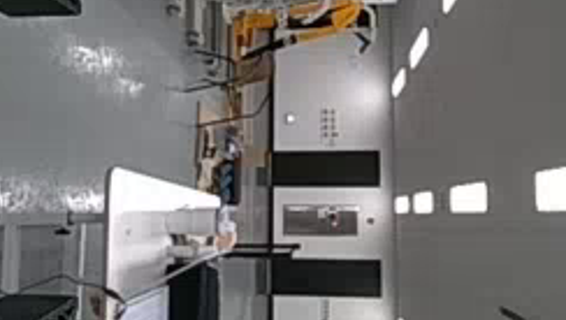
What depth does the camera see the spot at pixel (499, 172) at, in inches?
About 176.4 in.
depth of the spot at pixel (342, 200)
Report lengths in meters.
About 9.792 m.
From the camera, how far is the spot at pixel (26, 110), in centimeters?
About 203.5 cm.
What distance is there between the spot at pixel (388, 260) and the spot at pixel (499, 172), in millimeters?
About 5483 mm.
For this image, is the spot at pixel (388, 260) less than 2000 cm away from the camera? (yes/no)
Yes.
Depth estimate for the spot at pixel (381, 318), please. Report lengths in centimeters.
About 966.7 cm.
